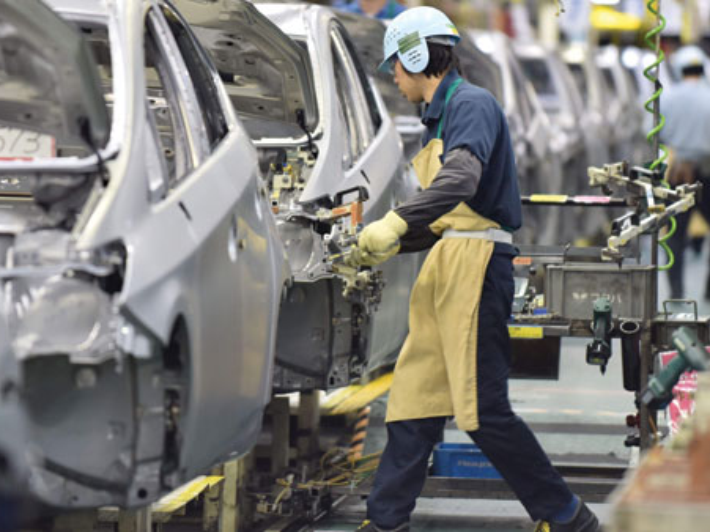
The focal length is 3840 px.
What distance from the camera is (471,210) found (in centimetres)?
1347

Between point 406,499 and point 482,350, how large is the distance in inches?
22.8

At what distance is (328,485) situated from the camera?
51.9ft

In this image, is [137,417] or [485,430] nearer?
[137,417]

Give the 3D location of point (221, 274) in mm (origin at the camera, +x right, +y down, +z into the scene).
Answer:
(-416, 27, 11951)

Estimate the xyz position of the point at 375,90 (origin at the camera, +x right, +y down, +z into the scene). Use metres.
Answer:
(0.10, -0.84, 18.42)

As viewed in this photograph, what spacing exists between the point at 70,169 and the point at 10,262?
47cm

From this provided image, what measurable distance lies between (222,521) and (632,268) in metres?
1.82

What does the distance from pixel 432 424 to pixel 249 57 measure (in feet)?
9.76

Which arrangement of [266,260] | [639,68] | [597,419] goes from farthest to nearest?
[639,68] > [597,419] > [266,260]

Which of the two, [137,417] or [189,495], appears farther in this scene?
[189,495]

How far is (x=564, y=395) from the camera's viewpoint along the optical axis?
71.9ft

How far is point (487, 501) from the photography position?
16507mm

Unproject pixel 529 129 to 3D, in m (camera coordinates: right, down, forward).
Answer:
(1.34, -1.04, 29.46)

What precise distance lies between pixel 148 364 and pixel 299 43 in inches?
260

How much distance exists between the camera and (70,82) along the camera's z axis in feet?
36.6

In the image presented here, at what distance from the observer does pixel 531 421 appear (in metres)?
20.3

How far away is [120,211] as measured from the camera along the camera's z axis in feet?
35.4

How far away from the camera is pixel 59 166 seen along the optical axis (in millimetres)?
10917

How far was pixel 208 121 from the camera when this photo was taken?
1333 cm

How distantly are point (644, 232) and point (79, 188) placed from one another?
13.3ft

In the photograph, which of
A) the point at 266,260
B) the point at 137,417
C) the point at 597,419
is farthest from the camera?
the point at 597,419

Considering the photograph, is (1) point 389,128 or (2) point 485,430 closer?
(2) point 485,430
